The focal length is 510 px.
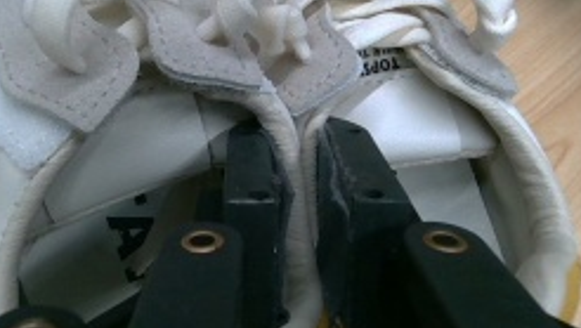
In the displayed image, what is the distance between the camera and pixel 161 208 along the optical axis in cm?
10.0

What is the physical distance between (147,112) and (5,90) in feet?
0.076

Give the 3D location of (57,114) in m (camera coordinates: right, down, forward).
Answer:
(-0.035, -0.007, 0.073)

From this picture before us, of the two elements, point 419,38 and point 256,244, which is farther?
point 419,38

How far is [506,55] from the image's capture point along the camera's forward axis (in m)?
0.202

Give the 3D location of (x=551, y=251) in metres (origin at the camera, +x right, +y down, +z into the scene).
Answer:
(0.050, 0.017, 0.105)

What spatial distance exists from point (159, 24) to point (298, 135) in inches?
1.32

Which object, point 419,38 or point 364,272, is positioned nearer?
point 364,272

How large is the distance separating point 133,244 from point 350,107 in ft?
0.178

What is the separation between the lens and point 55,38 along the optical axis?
7.4 centimetres

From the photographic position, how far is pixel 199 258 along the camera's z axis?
6.7 cm

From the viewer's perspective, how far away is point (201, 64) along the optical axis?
88 millimetres

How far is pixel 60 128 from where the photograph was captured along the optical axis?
0.074 m

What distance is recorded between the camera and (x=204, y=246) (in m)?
0.071

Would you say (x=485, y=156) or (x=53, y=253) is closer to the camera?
(x=53, y=253)

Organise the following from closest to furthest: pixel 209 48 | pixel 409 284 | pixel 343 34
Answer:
pixel 409 284, pixel 209 48, pixel 343 34

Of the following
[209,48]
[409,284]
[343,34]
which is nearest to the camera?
[409,284]

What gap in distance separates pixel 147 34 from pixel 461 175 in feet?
0.283

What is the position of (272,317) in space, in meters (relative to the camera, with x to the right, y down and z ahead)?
(-0.003, 0.023, 0.080)

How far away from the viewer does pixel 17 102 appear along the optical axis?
0.076 metres

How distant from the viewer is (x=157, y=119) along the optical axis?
3.49 inches

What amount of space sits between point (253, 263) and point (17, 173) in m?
0.037

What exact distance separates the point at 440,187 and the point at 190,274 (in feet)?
0.287
